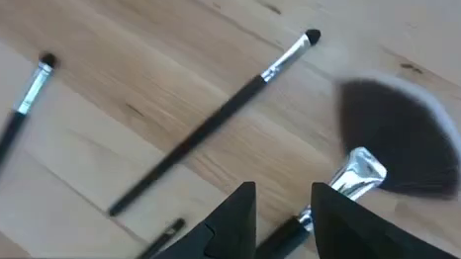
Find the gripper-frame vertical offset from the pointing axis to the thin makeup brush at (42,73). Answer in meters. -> up: 0.026 m
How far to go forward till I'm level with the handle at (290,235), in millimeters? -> 30 mm
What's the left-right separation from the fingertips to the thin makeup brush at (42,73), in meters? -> left: 0.130 m
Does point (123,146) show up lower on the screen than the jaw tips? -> no
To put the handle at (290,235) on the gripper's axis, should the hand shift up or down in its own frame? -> down
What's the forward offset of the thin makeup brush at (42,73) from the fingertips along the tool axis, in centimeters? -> 8.5 cm
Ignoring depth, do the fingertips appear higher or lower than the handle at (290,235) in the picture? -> higher
